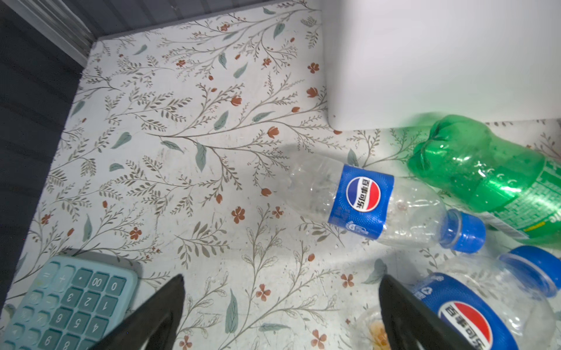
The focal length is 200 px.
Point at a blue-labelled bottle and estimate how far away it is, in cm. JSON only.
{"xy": [392, 209], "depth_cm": 15.4}
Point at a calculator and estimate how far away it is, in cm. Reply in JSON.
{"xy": [73, 306], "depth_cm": 19.9}
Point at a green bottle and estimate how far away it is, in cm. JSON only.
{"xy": [503, 179], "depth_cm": 14.7}
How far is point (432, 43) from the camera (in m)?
0.129
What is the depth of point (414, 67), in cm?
14.7
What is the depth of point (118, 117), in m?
0.299
